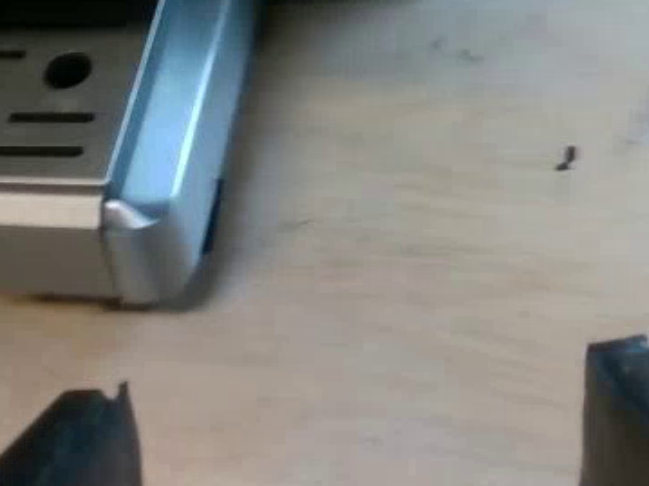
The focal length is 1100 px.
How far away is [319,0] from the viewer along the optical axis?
0.50 meters

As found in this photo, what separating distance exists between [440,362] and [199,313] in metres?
0.09

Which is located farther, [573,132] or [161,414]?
[573,132]

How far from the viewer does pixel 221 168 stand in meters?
0.45

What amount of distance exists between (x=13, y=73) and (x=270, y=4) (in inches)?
5.18

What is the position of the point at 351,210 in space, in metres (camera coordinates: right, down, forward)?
(0.011, -0.013, 0.432)

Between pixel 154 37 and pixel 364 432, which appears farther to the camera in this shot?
pixel 154 37

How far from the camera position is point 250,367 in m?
0.40

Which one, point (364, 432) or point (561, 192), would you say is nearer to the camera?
point (364, 432)

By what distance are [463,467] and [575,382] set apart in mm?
49

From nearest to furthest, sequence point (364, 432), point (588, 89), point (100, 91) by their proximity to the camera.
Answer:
point (364, 432), point (100, 91), point (588, 89)

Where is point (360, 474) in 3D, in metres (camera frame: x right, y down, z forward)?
(0.012, 0.077, 0.371)

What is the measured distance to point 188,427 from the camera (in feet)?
1.28

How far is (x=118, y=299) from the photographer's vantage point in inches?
16.78

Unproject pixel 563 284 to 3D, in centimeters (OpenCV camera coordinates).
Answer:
(8.6, 1.5, 39.9)

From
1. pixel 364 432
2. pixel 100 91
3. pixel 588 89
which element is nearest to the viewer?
pixel 364 432

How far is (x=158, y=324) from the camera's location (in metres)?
0.42

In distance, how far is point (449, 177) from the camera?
0.43 metres

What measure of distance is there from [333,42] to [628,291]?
6.82 inches

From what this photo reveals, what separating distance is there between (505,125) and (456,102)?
0.079ft

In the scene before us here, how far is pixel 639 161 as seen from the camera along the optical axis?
423mm

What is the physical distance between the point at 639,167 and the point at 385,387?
0.431ft

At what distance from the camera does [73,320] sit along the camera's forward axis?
42.4cm
